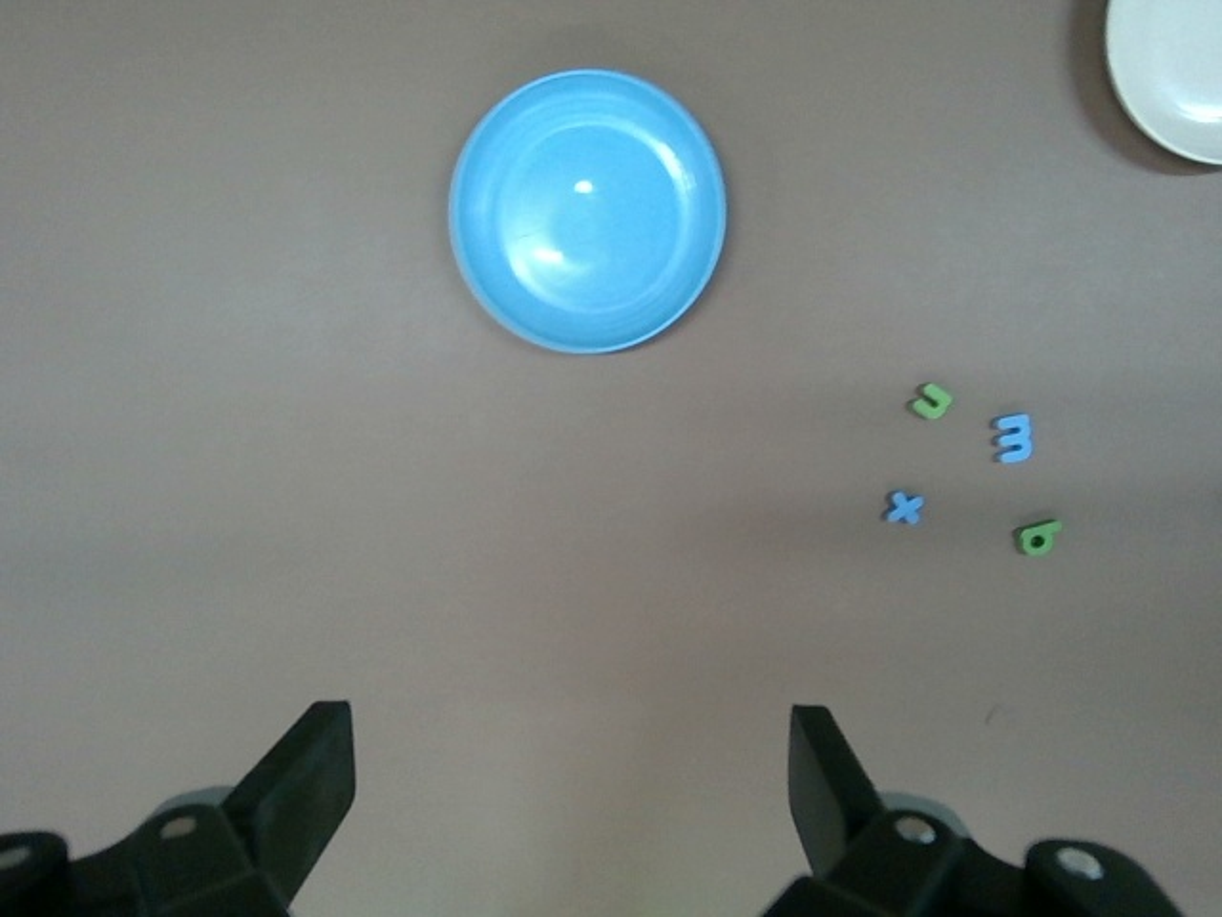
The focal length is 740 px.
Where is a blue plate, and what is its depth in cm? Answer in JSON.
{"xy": [587, 191], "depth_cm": 55.5}
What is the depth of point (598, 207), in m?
0.56
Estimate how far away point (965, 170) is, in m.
0.55
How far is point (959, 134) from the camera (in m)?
0.55
